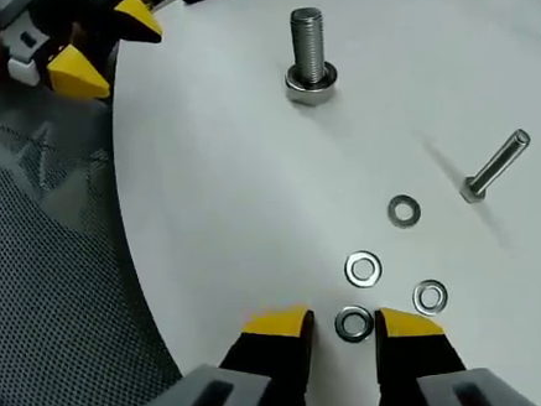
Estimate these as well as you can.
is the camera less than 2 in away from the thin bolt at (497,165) nope
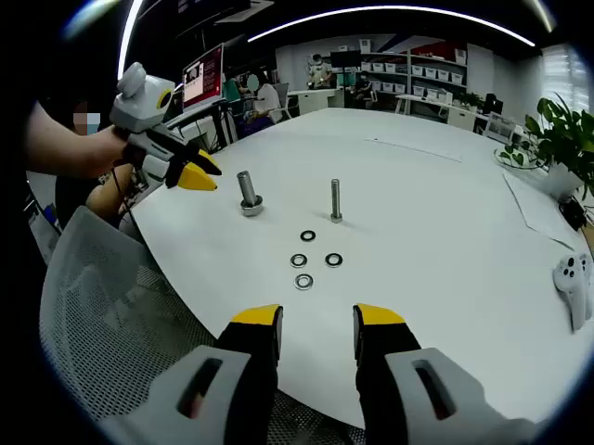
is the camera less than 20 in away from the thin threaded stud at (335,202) yep
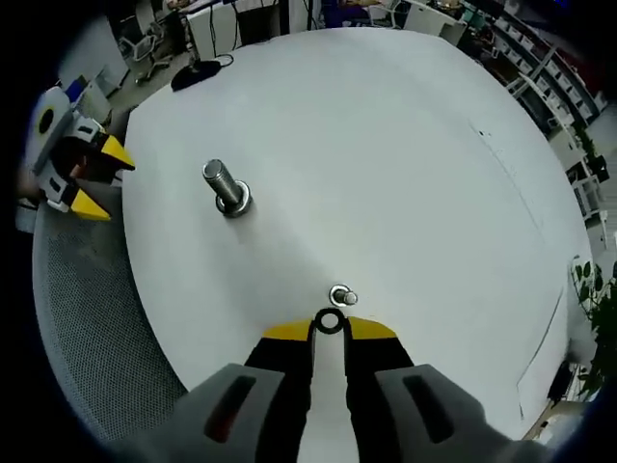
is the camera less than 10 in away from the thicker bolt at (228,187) yep
